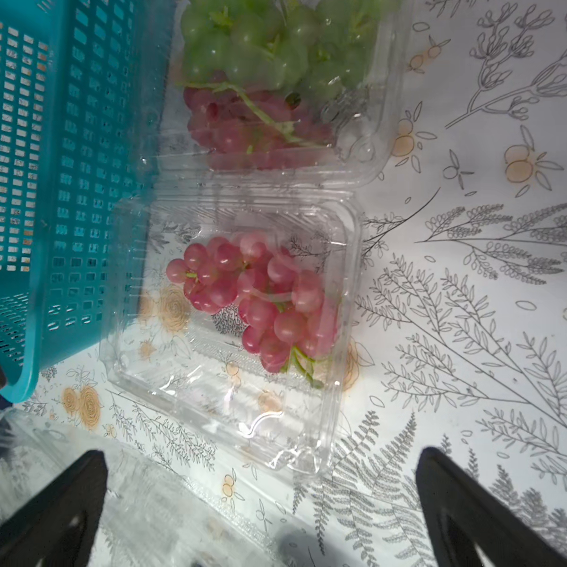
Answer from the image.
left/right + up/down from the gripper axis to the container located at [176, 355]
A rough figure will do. Left: 0.07 m, down: 0.09 m
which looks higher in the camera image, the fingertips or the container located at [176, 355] The container located at [176, 355]
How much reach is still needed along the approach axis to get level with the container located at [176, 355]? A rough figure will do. 0.17 m
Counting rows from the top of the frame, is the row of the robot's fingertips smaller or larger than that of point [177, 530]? Smaller
